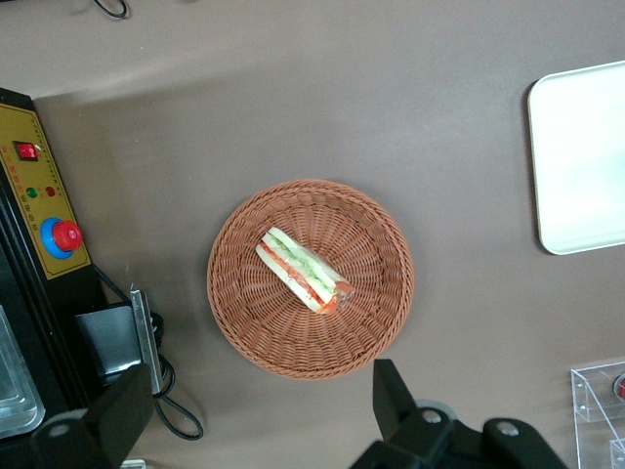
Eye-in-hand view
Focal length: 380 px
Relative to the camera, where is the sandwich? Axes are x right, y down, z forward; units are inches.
[-0.6, 1.6, 19.4]
